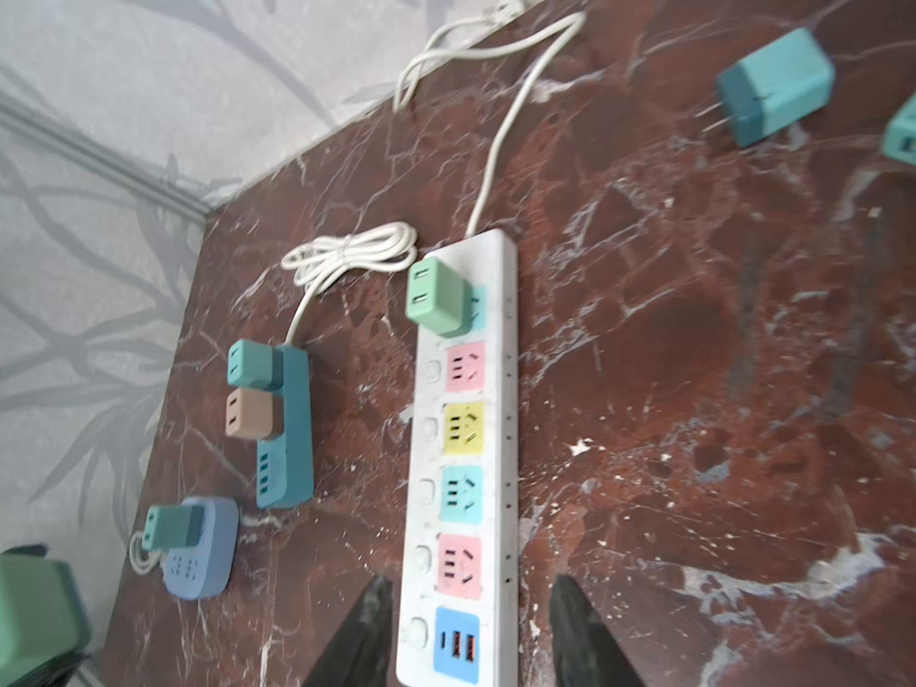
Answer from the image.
### left or right: which way does the matching plug @ <774, 88> go to reach the white plastic power strip?
(A) left
(B) right
A

### Judging by the photo, is the green plug @ <438, 300> more to the left or more to the right than the matching plug @ <774, 88>?
(A) left
(B) right
A

### Which direction on screen, down or up, brings the white plastic power strip to the matching plug @ <774, 88>?
(A) up
(B) down
A

### Does the green plug @ <438, 300> measure over 7 centimetres across?
(A) No
(B) Yes
A

